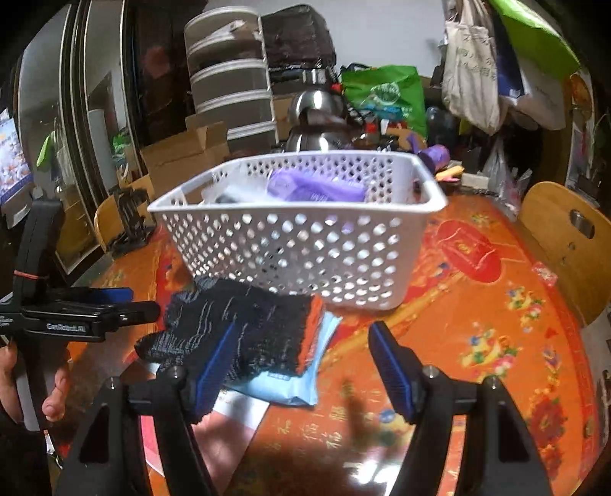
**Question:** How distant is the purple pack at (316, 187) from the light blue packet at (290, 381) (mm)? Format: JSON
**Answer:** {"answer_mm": 205}

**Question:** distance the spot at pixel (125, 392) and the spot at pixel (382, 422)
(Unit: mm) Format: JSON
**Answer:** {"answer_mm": 169}

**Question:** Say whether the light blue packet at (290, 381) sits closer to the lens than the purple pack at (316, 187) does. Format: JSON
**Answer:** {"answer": true}

